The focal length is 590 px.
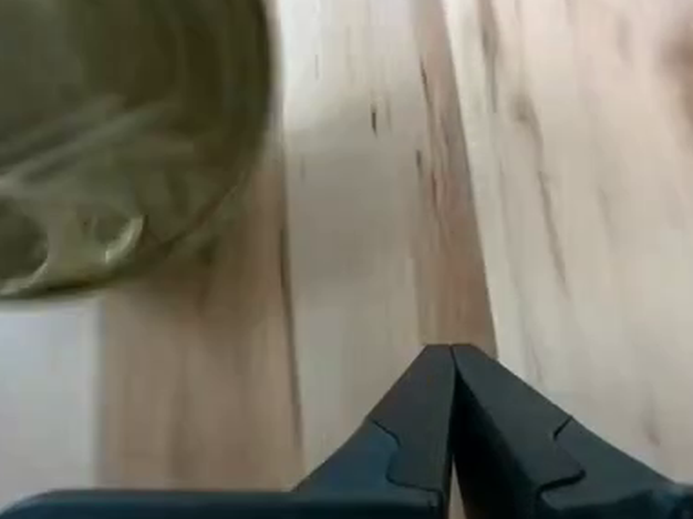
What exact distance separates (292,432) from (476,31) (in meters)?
0.109

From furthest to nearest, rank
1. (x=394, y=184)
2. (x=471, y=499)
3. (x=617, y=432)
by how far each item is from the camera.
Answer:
(x=394, y=184) > (x=617, y=432) > (x=471, y=499)

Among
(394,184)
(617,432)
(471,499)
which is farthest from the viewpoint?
(394,184)

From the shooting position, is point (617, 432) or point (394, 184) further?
point (394, 184)

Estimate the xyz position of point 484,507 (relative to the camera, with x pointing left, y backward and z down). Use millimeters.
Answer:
(-19, -77, 33)

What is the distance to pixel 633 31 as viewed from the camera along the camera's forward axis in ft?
0.489

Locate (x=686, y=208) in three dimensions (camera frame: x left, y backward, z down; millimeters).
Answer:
(-81, -134, -12)

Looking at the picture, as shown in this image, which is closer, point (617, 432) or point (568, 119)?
point (617, 432)

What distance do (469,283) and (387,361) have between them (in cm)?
2.6

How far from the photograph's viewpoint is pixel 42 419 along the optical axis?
0.130 meters

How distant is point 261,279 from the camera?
136 mm

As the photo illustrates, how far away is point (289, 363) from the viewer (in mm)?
130

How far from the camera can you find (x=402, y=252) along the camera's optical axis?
13.6 cm

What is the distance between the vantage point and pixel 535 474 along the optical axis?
59 mm

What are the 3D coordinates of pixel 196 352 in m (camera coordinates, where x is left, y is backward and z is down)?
(0.033, -0.132, 0.020)

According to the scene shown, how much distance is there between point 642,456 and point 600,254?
0.148 ft

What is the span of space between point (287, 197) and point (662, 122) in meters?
0.095

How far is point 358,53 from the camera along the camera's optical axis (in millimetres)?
152

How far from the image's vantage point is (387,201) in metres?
0.140

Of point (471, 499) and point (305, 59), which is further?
point (305, 59)

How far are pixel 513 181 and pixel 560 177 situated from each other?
12 mm

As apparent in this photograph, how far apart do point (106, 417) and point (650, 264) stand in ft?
0.410

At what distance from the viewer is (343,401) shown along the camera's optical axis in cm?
12.7
